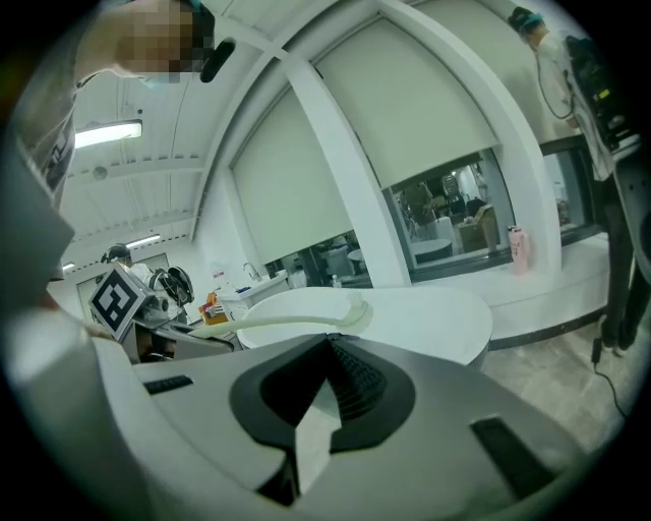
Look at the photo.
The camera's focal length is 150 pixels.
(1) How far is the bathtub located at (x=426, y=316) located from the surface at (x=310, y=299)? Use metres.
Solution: 0.77 metres
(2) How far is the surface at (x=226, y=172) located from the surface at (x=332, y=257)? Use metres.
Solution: 2.00 metres
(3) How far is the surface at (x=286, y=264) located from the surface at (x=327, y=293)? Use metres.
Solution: 0.94 metres
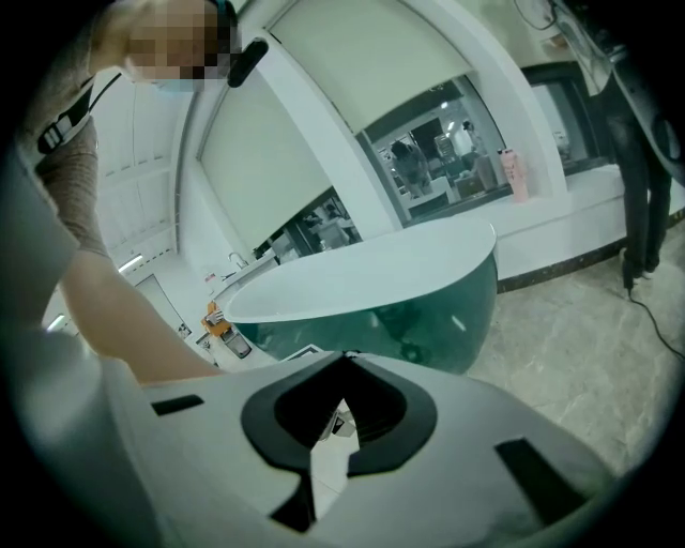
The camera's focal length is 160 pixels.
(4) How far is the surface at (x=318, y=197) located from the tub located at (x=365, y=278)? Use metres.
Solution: 0.69 metres
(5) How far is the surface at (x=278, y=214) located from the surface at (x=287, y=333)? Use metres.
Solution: 1.16 metres
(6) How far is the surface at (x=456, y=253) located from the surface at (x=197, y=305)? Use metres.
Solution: 5.94 metres
